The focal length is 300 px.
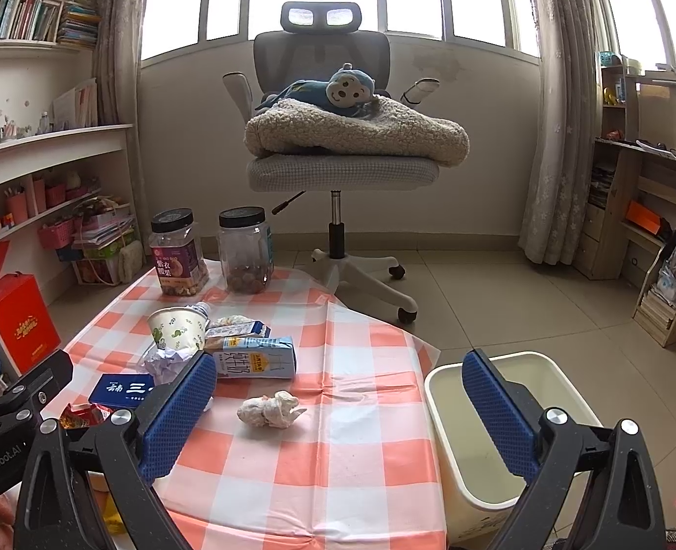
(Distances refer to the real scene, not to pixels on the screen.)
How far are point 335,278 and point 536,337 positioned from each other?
2.309 feet

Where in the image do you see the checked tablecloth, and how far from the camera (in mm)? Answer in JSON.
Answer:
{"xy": [341, 479], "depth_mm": 252}

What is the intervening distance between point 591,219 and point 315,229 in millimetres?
1435

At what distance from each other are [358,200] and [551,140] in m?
0.970

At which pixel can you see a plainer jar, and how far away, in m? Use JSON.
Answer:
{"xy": [246, 256], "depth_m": 0.568}

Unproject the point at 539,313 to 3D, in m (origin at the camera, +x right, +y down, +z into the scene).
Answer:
(0.751, 0.149, 0.944)

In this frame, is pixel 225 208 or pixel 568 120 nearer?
pixel 568 120

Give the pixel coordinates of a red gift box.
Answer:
(15,315)

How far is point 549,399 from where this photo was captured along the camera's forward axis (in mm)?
355

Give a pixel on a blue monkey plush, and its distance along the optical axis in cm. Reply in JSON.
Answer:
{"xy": [341, 89], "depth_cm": 62.3}

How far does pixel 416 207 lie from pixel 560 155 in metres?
0.766

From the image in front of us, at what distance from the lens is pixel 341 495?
23.5 cm

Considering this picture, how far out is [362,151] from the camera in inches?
25.16

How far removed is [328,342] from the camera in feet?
1.471

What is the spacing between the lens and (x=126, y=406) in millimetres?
269

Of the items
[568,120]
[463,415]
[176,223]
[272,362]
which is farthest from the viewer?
[568,120]

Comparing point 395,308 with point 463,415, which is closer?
point 463,415

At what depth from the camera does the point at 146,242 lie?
1.342 meters

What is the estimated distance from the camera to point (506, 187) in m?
1.355

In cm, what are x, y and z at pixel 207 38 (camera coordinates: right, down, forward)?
(-65.4, -116.9, 105.0)

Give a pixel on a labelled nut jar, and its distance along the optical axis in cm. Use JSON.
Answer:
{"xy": [177, 254], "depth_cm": 53.8}

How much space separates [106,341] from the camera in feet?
1.402

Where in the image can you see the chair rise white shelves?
(37,146)
